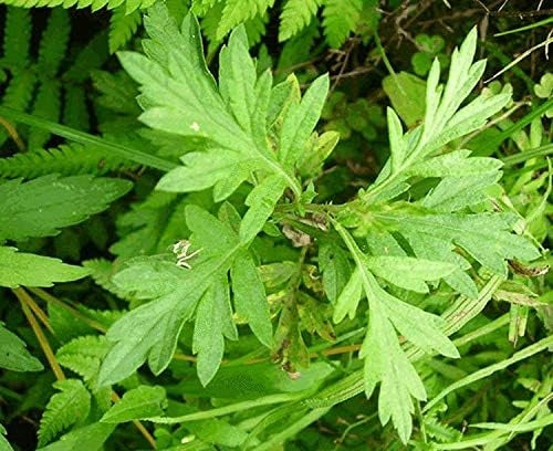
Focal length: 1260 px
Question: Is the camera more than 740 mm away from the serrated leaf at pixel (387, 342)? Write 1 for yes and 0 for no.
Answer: 0

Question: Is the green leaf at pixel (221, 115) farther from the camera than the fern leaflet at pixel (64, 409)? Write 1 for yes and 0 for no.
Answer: 0

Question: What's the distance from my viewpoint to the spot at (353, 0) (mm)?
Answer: 617 mm

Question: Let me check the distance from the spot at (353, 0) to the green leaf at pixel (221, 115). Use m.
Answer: 0.173 m

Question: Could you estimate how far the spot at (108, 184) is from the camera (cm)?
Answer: 59.2 cm

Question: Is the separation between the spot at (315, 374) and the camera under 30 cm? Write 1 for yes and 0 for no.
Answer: 0

